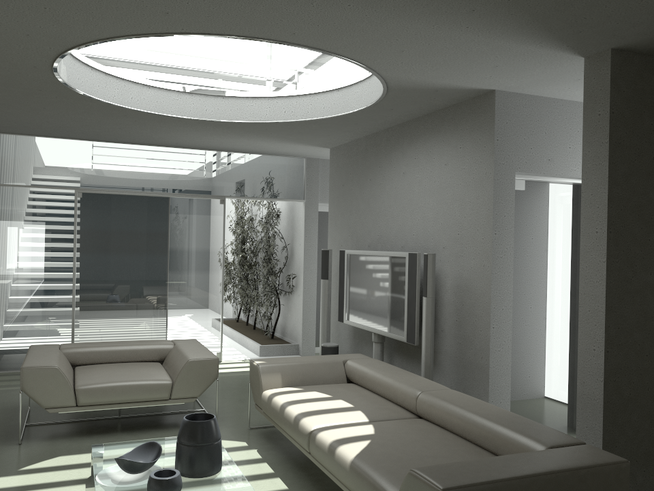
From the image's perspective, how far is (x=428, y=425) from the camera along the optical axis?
3.70 m

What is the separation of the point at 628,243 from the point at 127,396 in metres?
3.70

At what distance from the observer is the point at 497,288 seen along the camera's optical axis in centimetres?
454

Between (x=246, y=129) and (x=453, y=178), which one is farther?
(x=246, y=129)

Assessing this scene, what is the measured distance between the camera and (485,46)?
11.7 feet

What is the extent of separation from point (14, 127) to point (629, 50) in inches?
232

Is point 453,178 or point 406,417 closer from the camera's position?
point 406,417

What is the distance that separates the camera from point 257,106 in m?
5.85

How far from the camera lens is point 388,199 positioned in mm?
6011

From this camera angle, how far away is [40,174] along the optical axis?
6920 mm

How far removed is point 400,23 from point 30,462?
12.0ft

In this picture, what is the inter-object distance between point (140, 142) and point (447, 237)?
13.5 feet

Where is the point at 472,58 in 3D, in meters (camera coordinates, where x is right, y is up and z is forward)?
(0.91, 1.17, 3.80)

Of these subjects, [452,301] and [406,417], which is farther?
[452,301]

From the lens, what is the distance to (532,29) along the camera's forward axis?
327cm

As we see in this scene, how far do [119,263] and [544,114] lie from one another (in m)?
5.04

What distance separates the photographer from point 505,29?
328 centimetres

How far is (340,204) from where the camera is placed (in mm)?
7080

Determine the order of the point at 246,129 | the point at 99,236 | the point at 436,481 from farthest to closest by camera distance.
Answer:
the point at 99,236 → the point at 246,129 → the point at 436,481

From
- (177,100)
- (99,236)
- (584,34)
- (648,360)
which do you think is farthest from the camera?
(99,236)

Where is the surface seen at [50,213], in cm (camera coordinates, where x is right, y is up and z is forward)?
(-321, 38, 696)

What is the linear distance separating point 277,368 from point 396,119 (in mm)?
2546

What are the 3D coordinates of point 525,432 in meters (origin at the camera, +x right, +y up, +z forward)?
(1.01, -0.95, 3.08)
